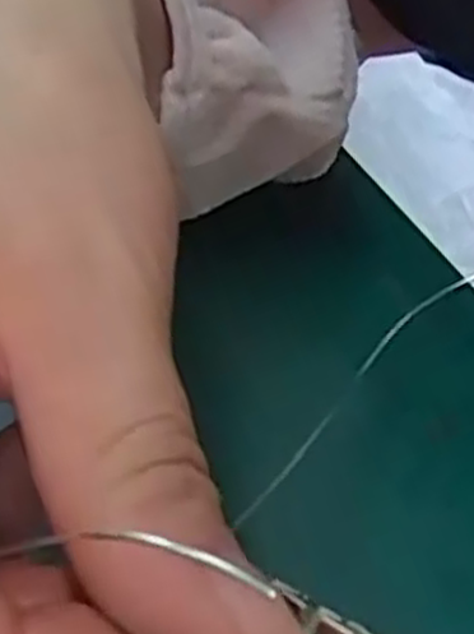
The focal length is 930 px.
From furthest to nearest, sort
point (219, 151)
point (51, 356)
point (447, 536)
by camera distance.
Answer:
1. point (219, 151)
2. point (447, 536)
3. point (51, 356)

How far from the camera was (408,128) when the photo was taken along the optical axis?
32.57 inches

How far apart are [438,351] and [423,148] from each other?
0.608 meters

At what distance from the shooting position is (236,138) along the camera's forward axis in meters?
0.239

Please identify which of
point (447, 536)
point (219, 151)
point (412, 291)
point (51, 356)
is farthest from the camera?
point (412, 291)

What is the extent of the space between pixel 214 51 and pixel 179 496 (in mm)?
141

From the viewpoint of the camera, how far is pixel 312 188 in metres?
0.292

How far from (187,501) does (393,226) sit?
204 mm

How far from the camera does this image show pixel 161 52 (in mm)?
218

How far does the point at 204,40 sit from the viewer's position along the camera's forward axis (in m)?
0.217

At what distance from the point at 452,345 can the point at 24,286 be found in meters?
0.164

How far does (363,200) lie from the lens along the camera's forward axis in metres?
0.296

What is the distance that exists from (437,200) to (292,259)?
519 millimetres

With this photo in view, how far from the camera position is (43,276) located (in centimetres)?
11.4

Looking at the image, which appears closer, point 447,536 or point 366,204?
point 447,536

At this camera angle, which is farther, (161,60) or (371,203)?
(371,203)

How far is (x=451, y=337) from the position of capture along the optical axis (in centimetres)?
25.5

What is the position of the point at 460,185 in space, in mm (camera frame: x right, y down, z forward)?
(181, -106, 776)

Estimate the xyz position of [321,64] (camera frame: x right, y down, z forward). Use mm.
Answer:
(22, -67, 252)

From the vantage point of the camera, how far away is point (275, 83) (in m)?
0.234

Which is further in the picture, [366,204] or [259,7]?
[366,204]

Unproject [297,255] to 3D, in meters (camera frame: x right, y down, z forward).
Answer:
(0.018, -0.018, 0.287)
